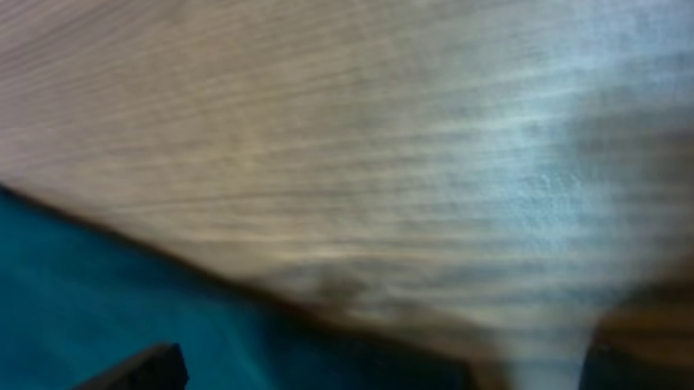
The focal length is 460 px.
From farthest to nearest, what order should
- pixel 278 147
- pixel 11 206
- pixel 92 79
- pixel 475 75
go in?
1. pixel 11 206
2. pixel 92 79
3. pixel 278 147
4. pixel 475 75

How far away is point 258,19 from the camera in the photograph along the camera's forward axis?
0.451 feet

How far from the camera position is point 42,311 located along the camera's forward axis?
0.211 metres

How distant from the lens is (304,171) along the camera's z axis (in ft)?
0.433

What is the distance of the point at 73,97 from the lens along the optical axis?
192mm

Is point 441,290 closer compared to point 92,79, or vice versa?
point 441,290

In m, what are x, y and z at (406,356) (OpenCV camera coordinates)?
(0.016, 0.043, 0.119)

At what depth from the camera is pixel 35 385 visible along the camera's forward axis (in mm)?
220

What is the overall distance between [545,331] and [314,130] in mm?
78

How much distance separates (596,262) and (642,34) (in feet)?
0.154

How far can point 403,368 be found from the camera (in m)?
0.119

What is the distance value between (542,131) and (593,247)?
0.088ft

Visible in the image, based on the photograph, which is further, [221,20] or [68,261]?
[68,261]

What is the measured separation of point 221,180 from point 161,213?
0.033 meters

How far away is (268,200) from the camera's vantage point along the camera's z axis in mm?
140

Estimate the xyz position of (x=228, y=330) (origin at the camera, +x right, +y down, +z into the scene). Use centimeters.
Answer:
(-3.8, 4.4, 15.1)

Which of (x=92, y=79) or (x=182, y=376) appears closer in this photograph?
(x=182, y=376)

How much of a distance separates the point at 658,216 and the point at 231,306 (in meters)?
0.122

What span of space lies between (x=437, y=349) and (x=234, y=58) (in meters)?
0.104

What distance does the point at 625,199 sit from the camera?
0.291ft

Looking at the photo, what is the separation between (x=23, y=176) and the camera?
21.8 cm

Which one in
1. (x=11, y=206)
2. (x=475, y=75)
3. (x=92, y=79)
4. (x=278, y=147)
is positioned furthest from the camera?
(x=11, y=206)

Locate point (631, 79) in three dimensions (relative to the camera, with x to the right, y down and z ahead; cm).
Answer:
(5.7, -2.3, 8.7)
